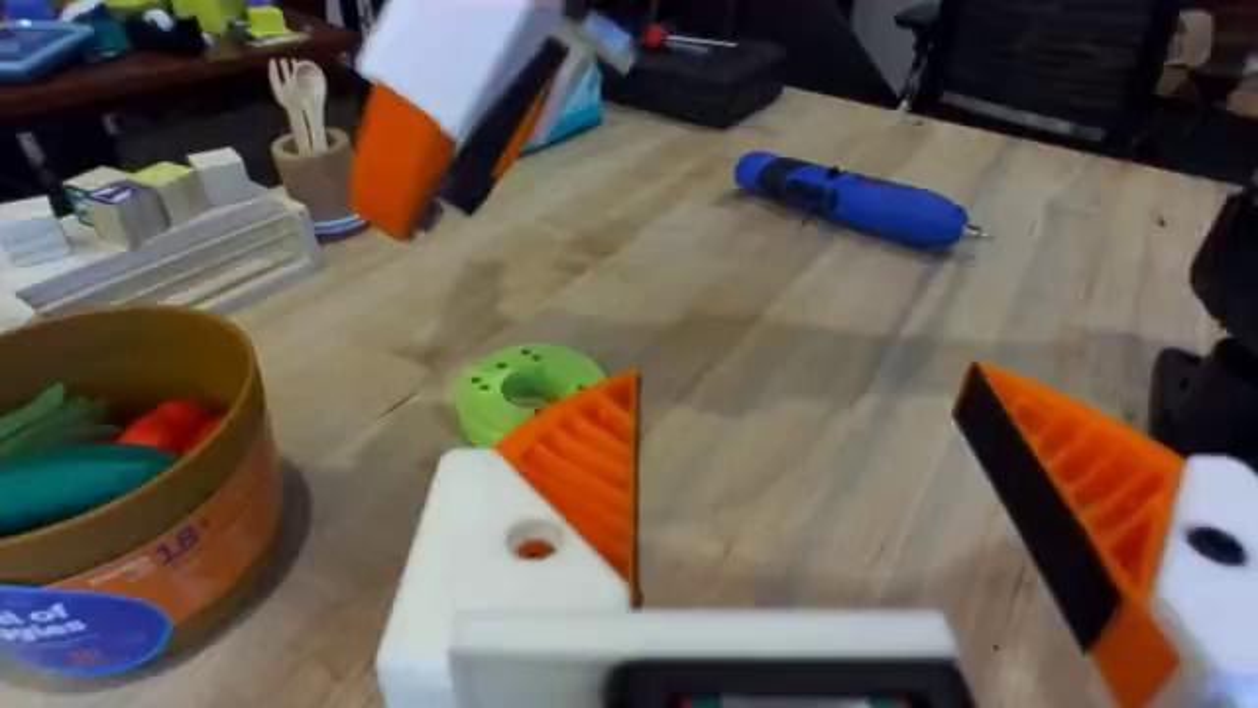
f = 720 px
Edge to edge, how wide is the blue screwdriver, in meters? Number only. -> 0.045
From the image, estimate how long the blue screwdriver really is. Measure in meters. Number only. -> 0.209
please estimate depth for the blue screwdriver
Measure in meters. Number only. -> 0.603
